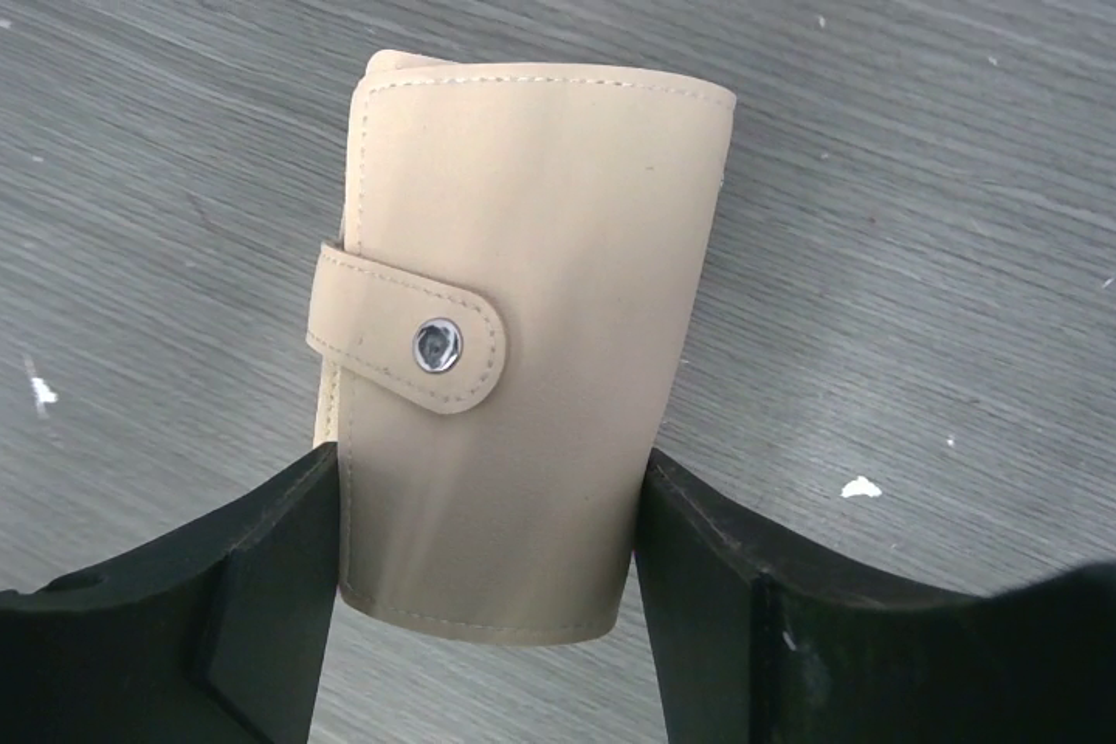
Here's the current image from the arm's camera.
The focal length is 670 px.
- the tan card holder @ (x=506, y=282) real width: 71 mm
- the tan card holder @ (x=506, y=282) real-world length: 103 mm
- measured depth of the tan card holder @ (x=506, y=282): 116 mm
